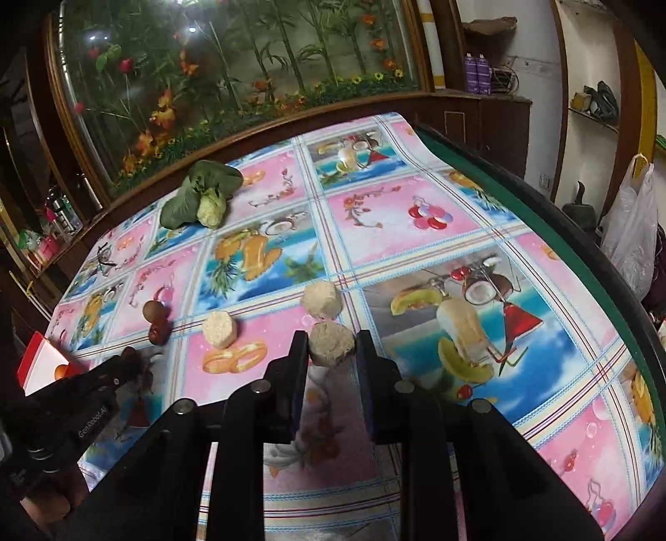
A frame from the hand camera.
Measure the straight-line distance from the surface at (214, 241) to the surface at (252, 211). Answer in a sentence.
My estimate is 62 millimeters.
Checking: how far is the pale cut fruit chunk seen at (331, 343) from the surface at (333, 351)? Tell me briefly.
Looks like 5 millimeters.
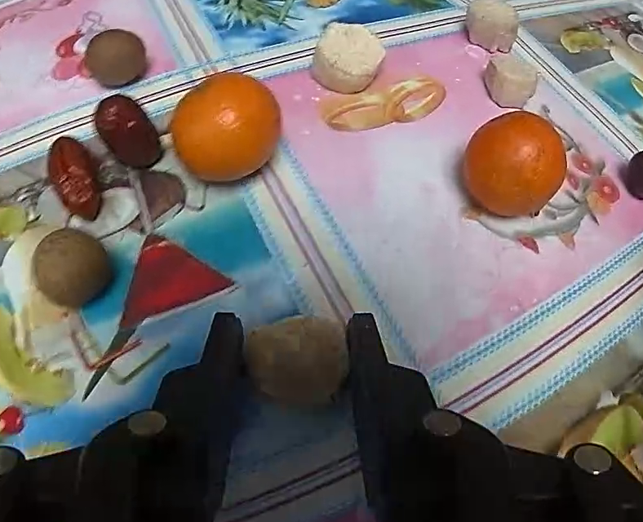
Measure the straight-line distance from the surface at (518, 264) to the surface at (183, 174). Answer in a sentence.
My estimate is 108 millimeters.
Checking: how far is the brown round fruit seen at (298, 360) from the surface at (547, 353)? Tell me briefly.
Looks like 70 millimeters.
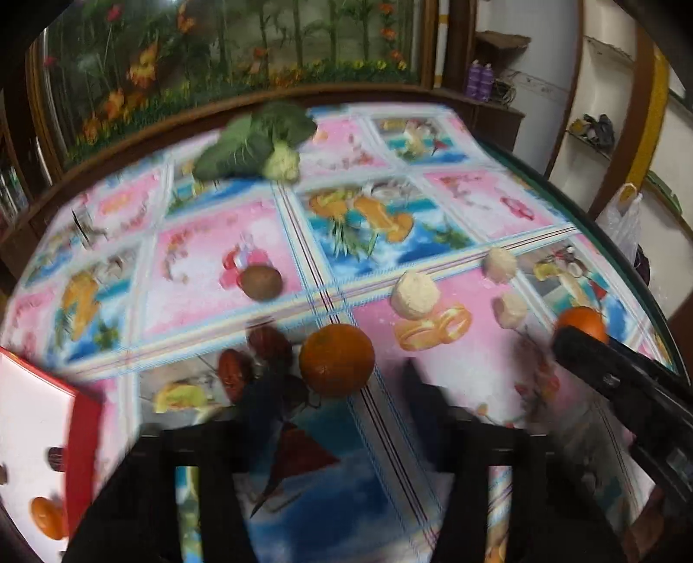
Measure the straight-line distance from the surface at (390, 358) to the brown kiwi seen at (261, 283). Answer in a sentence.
My estimate is 82 millimeters.
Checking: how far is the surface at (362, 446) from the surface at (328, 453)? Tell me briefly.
Looks like 16 millimeters.
